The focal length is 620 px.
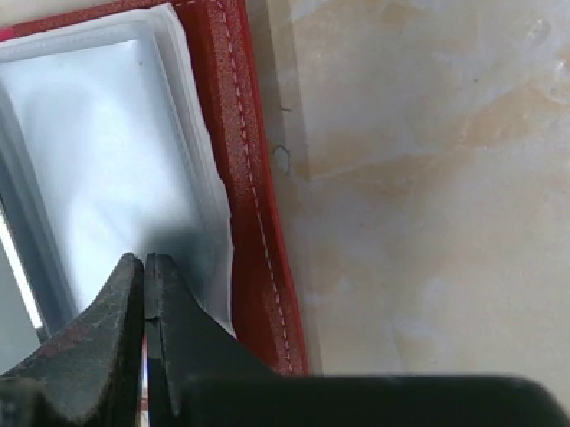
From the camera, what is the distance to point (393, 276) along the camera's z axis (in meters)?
0.139

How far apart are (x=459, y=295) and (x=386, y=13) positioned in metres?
0.059

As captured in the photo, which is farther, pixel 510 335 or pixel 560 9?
pixel 510 335

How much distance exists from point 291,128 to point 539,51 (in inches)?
1.86

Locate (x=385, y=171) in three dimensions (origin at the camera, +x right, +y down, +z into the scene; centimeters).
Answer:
(2.0, -0.9, 13.2)

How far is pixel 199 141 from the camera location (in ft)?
0.439

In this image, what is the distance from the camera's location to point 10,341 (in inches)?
6.45

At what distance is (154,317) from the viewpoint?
0.105 m

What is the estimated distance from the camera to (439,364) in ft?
0.469

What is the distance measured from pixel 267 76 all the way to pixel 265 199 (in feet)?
0.087

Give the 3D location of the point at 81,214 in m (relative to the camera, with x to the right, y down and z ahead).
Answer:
(-0.051, 0.001, 0.150)

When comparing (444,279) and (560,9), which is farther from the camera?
(444,279)

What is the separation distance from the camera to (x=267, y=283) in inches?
5.73

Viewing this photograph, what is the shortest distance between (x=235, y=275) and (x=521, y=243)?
0.060 m

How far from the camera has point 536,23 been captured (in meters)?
0.117

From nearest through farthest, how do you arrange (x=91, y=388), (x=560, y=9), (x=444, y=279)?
(x=91, y=388) < (x=560, y=9) < (x=444, y=279)

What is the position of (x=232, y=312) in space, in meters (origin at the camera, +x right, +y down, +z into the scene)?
(-0.013, 0.024, 0.151)

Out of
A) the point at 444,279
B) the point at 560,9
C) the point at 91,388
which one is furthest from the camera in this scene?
the point at 444,279

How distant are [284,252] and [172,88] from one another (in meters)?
0.044

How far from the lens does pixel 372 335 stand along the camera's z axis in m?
0.145

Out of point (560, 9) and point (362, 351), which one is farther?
point (362, 351)

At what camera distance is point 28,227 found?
15.6 centimetres

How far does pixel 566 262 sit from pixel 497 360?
0.98 inches
